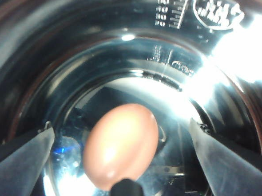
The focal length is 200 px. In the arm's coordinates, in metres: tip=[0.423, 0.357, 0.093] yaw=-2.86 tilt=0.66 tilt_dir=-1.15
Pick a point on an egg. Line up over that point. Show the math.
Egg: at (121, 145)
Going straight down, the gripper lands at: (123, 127)
Gap right in the image ≈ 0.001 m
Gap up in the image ≈ -0.011 m
Image right, in the arm's axes = (cos(yaw), sin(yaw)) = (cos(-2.86), sin(-2.86)) = (-0.961, -0.278)
Image up, in the arm's axes = (-sin(yaw), cos(yaw)) = (0.278, -0.961)
Move = gap right · image right + gap up · image up = 0.001 · (-0.961, -0.278) + (-0.011) · (0.278, -0.961) = (-0.004, 0.010) m
New position = tip + move = (0.423, 0.357) + (-0.004, 0.010) = (0.419, 0.367) m
Length of the move = √((-0.004)² + 0.010²) = 0.011 m
Lined up to begin with (within 0.02 m)? 0.011 < 0.02, so yes
